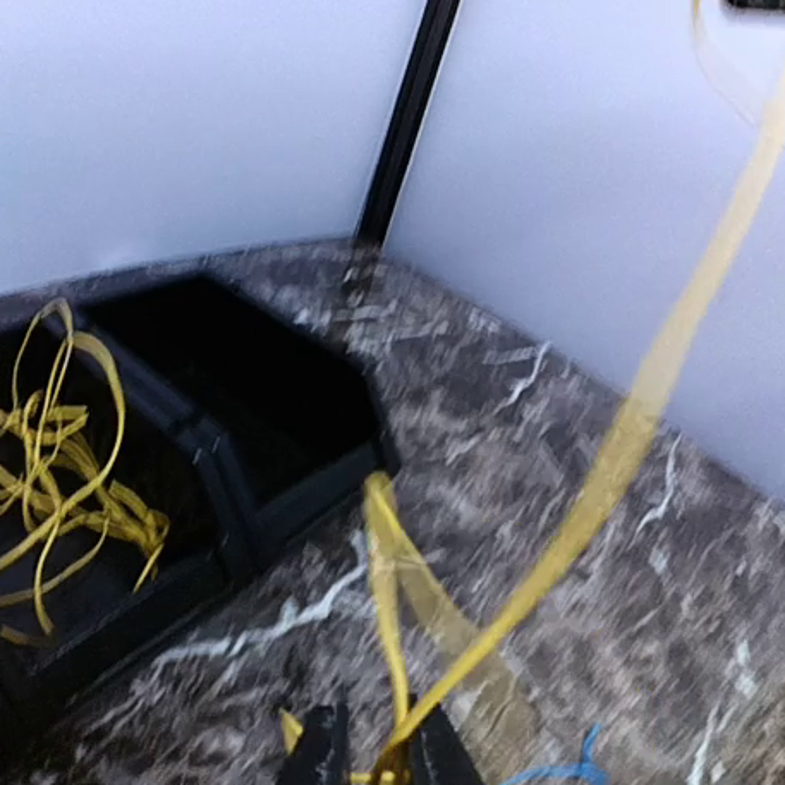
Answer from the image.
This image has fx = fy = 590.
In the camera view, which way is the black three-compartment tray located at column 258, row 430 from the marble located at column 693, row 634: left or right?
left
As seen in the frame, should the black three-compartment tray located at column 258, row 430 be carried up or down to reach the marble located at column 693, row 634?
down
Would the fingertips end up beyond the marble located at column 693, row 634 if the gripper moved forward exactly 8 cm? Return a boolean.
false
